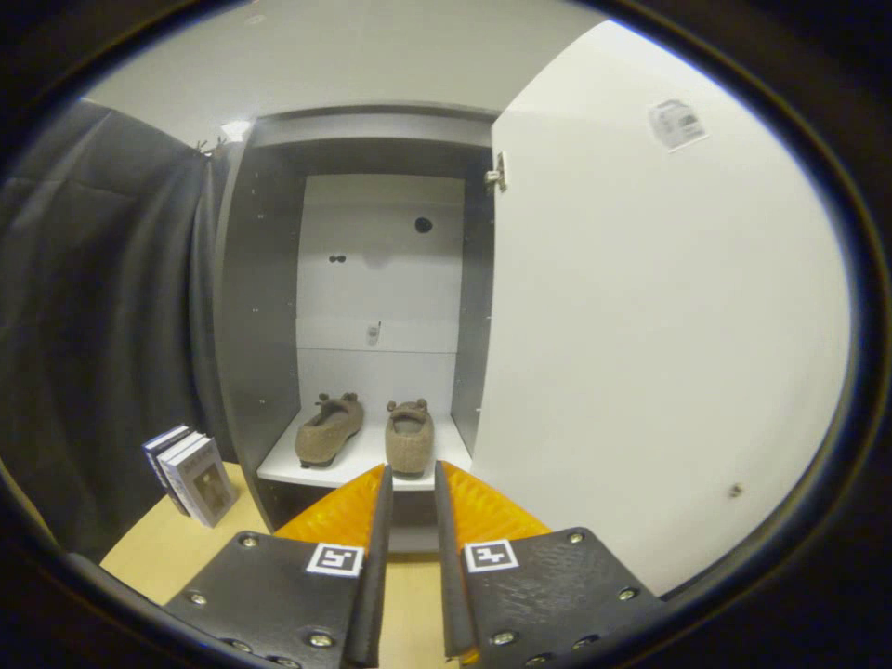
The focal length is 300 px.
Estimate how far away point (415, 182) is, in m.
0.578
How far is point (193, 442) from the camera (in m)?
0.531
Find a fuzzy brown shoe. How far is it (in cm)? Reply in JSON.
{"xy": [410, 421], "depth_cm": 51.6}
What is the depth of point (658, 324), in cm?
12.6
